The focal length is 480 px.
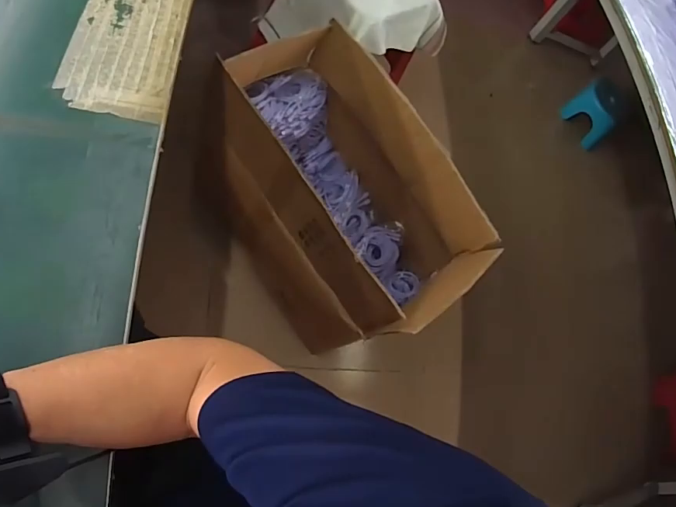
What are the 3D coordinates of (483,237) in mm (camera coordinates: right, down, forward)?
(304, -27, 962)

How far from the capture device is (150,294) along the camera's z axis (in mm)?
1299

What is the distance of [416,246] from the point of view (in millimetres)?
1202

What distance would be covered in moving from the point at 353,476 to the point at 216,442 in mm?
121

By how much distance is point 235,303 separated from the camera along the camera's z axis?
122.3 cm

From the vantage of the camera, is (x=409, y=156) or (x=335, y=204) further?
(x=335, y=204)

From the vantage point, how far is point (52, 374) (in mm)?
282

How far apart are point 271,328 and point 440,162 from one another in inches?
24.30

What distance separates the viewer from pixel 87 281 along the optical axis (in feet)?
1.55

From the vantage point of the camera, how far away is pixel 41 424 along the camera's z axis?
10.53 inches

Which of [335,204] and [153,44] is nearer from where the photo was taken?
[153,44]

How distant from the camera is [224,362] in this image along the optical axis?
1.182 feet

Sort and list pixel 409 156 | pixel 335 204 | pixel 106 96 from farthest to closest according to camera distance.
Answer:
pixel 335 204 > pixel 409 156 > pixel 106 96

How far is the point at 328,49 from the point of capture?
104.6 cm

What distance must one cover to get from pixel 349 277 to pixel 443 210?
310mm

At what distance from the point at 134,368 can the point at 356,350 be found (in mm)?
1034

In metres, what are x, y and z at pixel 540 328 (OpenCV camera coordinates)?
(0.719, 0.273, 1.564)

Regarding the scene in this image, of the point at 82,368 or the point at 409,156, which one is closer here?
the point at 82,368

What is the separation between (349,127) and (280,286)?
1.377 feet

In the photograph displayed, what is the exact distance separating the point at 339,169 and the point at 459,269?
452 mm

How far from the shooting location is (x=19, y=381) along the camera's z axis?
26.9 centimetres

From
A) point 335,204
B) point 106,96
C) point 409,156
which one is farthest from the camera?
point 335,204

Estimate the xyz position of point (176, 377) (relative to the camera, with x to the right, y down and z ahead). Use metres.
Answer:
(-0.118, 0.096, 0.338)
